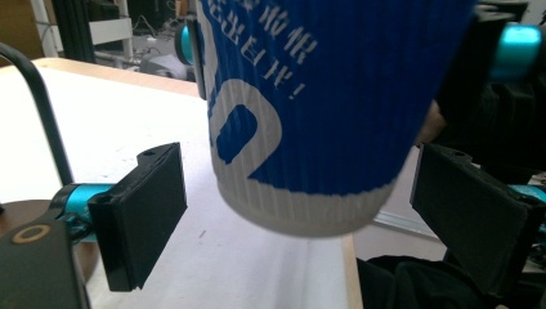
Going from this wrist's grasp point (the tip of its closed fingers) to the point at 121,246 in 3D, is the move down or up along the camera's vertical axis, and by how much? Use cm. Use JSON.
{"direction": "down", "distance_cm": 1.8}

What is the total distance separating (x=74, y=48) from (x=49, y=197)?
1.160 m

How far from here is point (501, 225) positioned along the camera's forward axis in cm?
7.9

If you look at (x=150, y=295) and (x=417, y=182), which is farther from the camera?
(x=150, y=295)

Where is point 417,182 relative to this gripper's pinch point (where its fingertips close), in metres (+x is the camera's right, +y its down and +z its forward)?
(0.051, 0.004, 0.004)

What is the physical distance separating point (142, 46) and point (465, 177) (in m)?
3.018

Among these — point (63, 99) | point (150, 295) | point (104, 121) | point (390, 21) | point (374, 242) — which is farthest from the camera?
point (374, 242)

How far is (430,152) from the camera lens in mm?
111

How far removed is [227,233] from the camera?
226 millimetres

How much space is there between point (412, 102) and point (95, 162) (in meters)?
0.302

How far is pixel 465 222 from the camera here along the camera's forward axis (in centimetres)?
9.2

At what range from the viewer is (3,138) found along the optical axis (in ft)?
0.938

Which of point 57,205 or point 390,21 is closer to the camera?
point 390,21

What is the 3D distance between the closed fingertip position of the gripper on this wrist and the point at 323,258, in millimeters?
133

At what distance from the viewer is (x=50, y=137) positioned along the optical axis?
15.1 cm

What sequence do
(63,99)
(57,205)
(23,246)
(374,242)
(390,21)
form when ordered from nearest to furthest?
(390,21) → (23,246) → (57,205) → (63,99) → (374,242)

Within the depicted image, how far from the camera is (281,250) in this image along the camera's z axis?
220 millimetres

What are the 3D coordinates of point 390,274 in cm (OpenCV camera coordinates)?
(13.8, 14.1, 32.6)

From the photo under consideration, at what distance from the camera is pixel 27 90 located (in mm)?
384

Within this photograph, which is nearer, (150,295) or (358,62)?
(358,62)

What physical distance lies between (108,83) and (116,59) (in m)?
2.143

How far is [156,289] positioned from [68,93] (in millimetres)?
353

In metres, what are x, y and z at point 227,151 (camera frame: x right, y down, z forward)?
(-0.010, -0.001, 0.061)

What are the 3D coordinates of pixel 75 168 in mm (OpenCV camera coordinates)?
(-189, 13, 264)

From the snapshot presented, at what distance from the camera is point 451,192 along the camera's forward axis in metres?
0.098

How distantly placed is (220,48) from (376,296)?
32.3 centimetres

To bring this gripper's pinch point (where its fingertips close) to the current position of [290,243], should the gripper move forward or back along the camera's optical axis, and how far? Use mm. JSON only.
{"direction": "forward", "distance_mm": 113}
